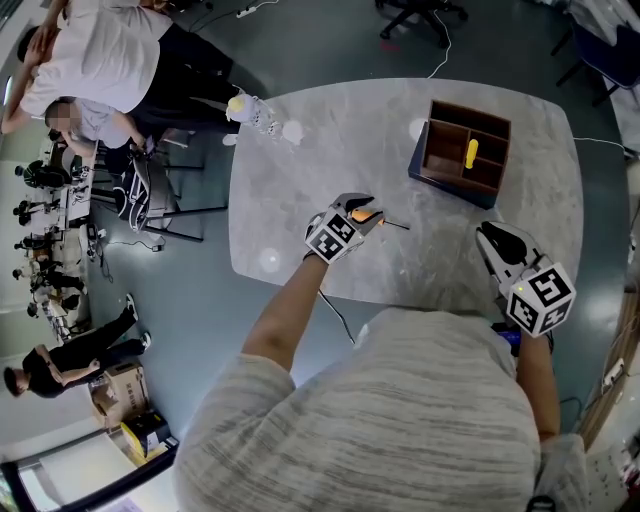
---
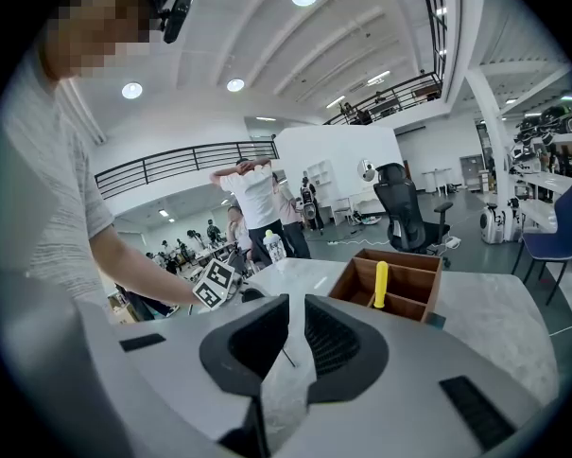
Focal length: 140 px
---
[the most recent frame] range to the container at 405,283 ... 22 cm
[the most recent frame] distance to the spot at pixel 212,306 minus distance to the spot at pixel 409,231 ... -77 cm
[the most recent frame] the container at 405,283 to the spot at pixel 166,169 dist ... 501 cm
